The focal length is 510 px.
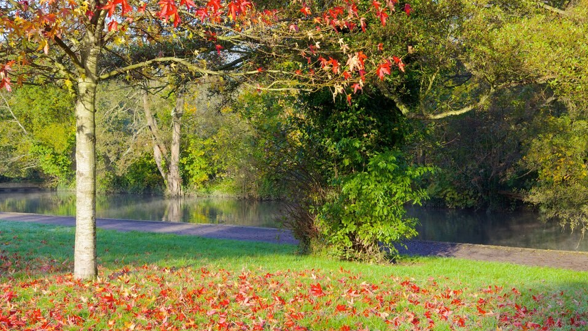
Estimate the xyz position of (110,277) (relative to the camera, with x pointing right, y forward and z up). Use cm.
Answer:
(-235, 652, -143)

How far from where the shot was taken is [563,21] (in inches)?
395

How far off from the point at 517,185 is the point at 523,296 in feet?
66.2

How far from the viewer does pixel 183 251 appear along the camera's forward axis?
9.97 metres

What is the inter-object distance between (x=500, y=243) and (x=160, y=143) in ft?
73.0

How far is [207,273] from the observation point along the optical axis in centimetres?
694

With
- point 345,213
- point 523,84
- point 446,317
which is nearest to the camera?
point 446,317

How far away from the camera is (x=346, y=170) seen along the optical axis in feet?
31.8

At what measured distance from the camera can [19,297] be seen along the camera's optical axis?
531 centimetres

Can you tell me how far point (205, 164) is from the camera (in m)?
33.8

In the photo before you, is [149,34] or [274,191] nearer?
[149,34]

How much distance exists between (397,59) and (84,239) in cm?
432

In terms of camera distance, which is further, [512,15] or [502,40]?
[512,15]

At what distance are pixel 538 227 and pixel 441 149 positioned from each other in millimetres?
5921

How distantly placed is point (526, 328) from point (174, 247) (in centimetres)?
748

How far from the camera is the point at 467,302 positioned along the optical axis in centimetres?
566

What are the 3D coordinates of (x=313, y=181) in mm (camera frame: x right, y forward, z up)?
(387, 9854, -304)

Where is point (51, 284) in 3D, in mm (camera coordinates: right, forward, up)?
(-2862, 6000, -1400)

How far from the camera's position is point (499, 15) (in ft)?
36.5

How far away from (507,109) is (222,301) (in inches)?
778

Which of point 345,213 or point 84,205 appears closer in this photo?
point 84,205

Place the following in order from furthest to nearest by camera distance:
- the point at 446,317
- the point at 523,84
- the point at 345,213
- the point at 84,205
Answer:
the point at 523,84
the point at 345,213
the point at 84,205
the point at 446,317

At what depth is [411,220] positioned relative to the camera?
9452mm
